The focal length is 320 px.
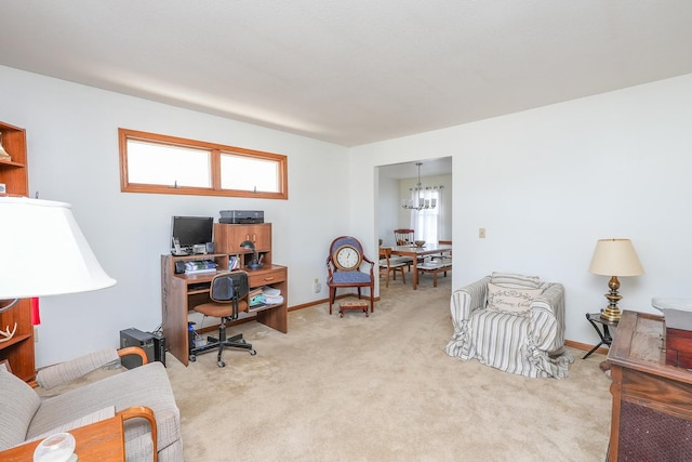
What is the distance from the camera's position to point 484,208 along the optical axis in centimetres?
393

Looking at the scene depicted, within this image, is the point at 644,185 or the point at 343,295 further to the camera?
the point at 343,295

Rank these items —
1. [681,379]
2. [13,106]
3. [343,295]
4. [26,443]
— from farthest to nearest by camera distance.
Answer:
[343,295] > [13,106] > [681,379] > [26,443]

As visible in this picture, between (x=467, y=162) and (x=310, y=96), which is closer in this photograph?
(x=310, y=96)

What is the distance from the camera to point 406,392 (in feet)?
8.13

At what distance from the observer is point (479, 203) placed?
397cm

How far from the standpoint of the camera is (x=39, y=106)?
270 cm

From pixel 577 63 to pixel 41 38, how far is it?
3.79 metres

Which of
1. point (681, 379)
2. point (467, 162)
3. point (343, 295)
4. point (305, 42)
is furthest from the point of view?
point (343, 295)

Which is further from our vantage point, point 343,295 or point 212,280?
point 343,295

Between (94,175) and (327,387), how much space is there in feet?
9.24

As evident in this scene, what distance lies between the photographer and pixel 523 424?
2.09 metres

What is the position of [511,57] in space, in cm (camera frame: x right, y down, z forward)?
(123, -128, 239)

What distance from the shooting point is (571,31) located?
206cm

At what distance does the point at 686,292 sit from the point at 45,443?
4.22 metres

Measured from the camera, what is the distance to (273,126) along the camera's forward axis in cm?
419

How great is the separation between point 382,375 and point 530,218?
7.77 feet

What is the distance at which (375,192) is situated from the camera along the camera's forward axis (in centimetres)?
520

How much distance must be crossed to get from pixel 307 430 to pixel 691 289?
10.9ft

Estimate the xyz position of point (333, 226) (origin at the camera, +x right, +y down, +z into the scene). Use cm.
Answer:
(-20, -7, 523)

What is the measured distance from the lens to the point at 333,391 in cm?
251

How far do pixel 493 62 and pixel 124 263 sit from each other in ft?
12.3

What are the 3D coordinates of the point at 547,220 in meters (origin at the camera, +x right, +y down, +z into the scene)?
(2.16, -0.12, 3.46)
